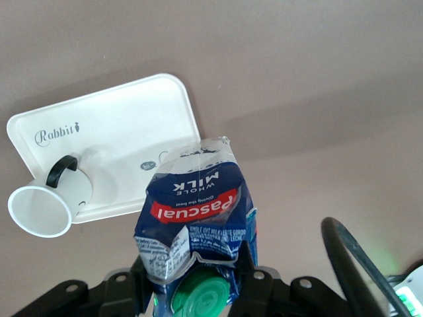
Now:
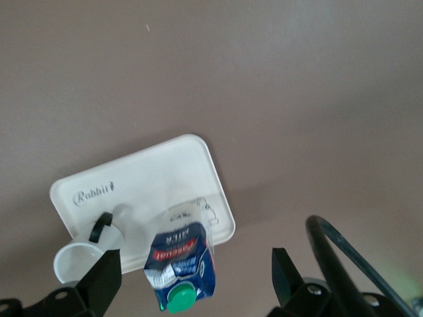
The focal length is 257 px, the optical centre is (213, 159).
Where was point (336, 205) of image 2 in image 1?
[326, 172]
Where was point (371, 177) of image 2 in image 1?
[371, 144]
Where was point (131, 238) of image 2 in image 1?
[100, 186]
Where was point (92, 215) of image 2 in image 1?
[57, 157]
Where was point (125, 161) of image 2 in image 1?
[91, 99]
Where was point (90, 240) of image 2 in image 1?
[47, 184]
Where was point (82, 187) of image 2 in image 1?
[43, 126]
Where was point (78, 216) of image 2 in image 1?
[41, 157]
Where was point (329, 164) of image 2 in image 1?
[326, 125]
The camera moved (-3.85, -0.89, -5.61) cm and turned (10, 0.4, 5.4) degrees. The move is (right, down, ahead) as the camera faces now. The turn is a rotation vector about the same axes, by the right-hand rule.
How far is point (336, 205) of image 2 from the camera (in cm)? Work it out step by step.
In image 1: (326, 172)
Lens distortion: small
With the camera's turn undone = (326, 172) rotated by (-10, -0.4, -5.4) degrees = (329, 207)
Parallax in x = 329 - 336 = -7 px, too small to triangulate
Depth: about 49.3 cm
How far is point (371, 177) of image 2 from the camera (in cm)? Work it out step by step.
In image 1: (371, 144)
Lens distortion: small
With the camera's turn undone = (371, 144) rotated by (-10, -0.4, -5.4) degrees = (369, 174)
Parallax in y = 174 - 177 = -3 px, too small to triangulate
Depth: about 47.9 cm
